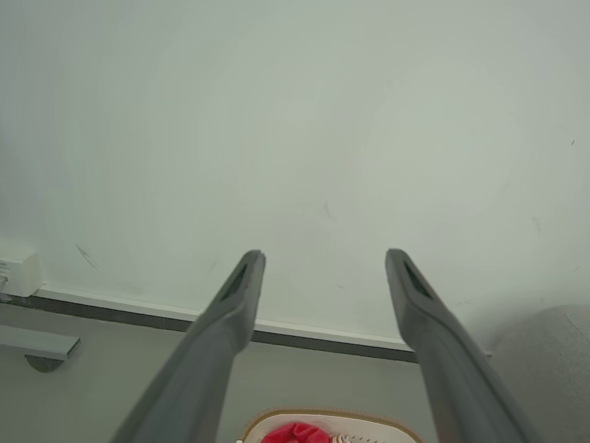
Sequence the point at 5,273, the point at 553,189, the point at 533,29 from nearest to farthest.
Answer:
the point at 533,29 < the point at 553,189 < the point at 5,273

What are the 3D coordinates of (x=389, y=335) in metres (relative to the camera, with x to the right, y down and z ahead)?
(0.237, 0.284, 0.721)

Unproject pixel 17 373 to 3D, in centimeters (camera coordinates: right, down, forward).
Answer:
(-53.4, 29.3, 57.7)

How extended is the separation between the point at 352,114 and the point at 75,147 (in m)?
0.490

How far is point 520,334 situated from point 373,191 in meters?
0.413

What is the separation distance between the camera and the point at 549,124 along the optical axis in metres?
0.492

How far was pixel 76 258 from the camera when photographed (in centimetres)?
66.0

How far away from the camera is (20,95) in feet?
1.718

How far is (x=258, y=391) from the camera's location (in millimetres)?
628

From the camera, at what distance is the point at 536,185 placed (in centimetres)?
53.9

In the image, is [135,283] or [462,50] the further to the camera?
[135,283]

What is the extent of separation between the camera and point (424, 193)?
0.558 metres

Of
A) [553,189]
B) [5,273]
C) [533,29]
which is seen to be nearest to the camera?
[533,29]

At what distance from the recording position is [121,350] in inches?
26.05

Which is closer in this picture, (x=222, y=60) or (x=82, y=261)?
(x=222, y=60)

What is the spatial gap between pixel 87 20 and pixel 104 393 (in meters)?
0.643

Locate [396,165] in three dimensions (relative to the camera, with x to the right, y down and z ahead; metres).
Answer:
(0.185, -0.102, 0.539)

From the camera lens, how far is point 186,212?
60.0 centimetres

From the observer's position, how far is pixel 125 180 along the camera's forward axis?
0.579 m

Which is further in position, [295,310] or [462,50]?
[295,310]

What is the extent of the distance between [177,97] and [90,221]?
314 millimetres

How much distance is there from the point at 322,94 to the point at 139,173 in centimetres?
35.8

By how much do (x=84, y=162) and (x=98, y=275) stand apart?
0.257m
